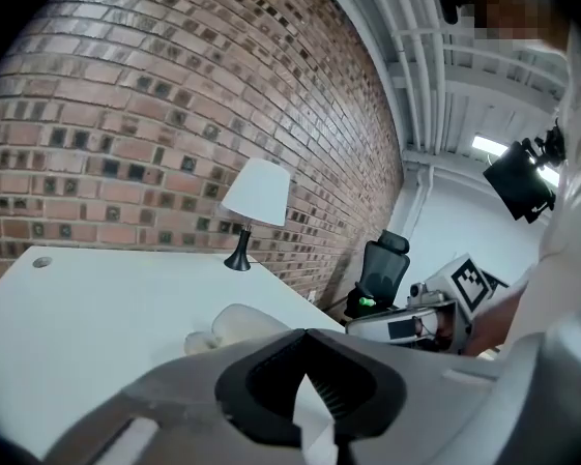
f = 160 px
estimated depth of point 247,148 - 21 in.
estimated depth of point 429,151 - 65 in.
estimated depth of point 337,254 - 53 in.
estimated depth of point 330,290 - 61 in.
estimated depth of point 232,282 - 17 in.
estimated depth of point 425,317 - 5 in.
